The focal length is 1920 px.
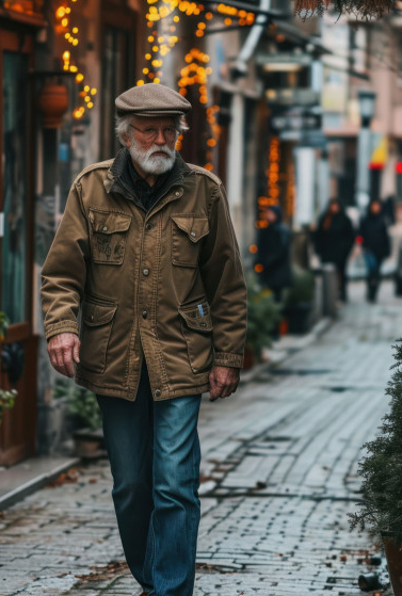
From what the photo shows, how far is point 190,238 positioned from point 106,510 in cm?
392

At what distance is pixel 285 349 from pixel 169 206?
54.2ft

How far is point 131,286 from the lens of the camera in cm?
720

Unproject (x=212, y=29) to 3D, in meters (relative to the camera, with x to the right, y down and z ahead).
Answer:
(0.12, -2.80, 20.06)

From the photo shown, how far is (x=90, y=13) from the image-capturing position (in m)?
14.2

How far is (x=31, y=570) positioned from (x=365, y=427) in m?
6.77

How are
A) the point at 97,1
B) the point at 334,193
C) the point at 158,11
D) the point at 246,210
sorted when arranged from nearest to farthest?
the point at 97,1
the point at 158,11
the point at 246,210
the point at 334,193

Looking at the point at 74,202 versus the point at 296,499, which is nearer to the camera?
the point at 74,202

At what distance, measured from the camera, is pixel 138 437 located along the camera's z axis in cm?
727

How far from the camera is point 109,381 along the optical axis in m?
7.18

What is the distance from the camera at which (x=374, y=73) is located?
69466 mm

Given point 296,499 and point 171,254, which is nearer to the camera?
point 171,254

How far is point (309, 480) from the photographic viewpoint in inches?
480

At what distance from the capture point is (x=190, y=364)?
721cm

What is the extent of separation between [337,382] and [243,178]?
7946mm

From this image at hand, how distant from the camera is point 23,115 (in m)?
12.8

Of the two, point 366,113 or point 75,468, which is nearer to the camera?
point 75,468

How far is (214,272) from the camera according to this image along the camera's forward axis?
739 centimetres

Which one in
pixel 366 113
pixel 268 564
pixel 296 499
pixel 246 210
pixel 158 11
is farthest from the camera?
pixel 366 113

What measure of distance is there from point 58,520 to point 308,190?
26.6m

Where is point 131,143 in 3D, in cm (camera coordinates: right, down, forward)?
(-26, -59, 732)

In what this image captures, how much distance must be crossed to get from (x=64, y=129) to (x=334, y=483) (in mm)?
3244

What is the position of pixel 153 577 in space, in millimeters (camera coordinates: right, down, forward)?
(-176, 1025, 7060)
